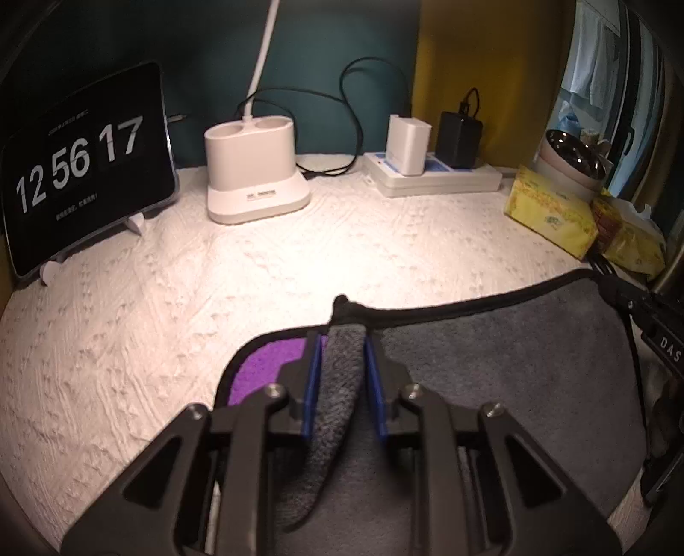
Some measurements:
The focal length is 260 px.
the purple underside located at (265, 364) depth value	5.1 inches
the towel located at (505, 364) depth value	5.0 inches
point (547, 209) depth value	8.6 inches
